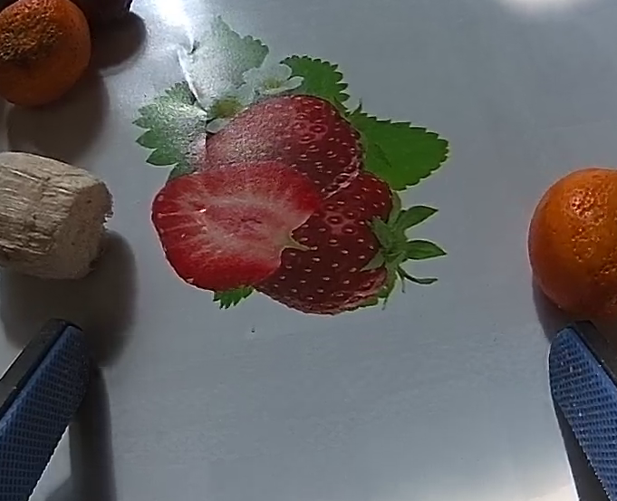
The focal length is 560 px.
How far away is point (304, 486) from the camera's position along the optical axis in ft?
0.345

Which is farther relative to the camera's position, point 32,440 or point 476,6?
point 476,6

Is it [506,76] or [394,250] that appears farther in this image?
[506,76]

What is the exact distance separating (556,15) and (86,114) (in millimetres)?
150

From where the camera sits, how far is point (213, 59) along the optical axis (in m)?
0.151

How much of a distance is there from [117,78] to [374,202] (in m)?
0.082

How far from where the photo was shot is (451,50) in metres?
0.151

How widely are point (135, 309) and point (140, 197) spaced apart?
2.9cm

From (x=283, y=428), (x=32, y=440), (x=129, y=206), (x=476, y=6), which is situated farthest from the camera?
(x=476, y=6)

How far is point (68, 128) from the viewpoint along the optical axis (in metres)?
0.142

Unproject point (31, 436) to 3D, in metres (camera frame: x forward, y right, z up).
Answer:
(0.087, -0.049, -0.035)

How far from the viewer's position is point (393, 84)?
0.145 metres

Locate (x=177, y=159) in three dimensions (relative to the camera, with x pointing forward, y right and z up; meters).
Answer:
(0.136, -0.033, 0.022)

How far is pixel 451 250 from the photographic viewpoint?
0.412 feet

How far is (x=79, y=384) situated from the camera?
10.8 cm

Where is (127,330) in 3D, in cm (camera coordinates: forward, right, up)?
(11.9, -4.0, -1.9)

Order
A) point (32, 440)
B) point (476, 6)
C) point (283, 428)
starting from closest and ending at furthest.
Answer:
point (32, 440) < point (283, 428) < point (476, 6)

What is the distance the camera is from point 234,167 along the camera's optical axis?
5.33 inches

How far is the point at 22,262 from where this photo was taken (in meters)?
0.107

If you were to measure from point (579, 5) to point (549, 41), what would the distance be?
0.024 m

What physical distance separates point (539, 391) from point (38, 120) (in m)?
0.147

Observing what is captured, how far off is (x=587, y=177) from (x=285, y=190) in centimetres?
6.9
